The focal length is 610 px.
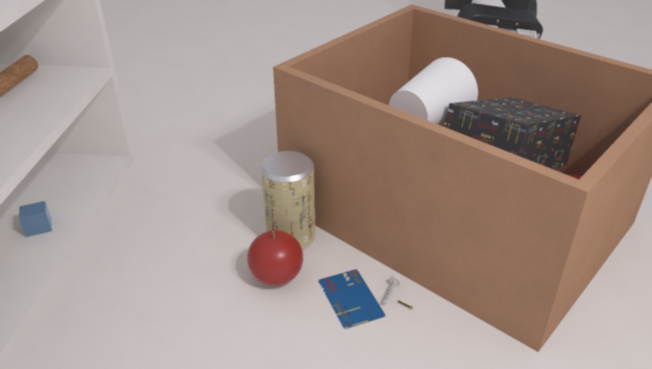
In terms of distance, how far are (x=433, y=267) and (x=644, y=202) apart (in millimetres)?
384

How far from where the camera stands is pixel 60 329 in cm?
69.9

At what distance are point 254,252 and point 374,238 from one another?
0.155 m

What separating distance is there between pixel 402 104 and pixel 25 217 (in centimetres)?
50.8

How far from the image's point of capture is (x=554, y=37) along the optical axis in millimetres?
1395

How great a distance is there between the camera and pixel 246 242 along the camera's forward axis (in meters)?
0.821

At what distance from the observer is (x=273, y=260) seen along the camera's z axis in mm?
714

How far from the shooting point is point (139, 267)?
2.563ft

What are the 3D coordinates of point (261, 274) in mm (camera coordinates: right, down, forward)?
(-77, 107, 722)

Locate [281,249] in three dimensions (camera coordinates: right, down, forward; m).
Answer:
(-0.052, 0.077, 0.720)

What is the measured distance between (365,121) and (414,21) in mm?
315

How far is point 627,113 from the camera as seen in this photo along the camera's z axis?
2.547ft

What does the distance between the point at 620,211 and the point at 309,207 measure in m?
0.376

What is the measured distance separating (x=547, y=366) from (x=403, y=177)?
0.256 metres

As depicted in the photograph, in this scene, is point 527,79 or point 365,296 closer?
point 365,296

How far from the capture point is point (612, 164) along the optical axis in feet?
1.895

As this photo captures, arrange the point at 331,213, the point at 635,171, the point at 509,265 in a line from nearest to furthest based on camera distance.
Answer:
the point at 509,265
the point at 635,171
the point at 331,213

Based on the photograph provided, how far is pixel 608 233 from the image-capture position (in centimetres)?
71.7

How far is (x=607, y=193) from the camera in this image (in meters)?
0.612

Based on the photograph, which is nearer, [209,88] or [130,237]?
[130,237]

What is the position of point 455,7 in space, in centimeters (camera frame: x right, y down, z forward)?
(23.9, -32.7, 112.0)

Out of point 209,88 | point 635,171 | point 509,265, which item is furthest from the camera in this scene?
point 209,88

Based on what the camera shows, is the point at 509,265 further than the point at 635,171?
No
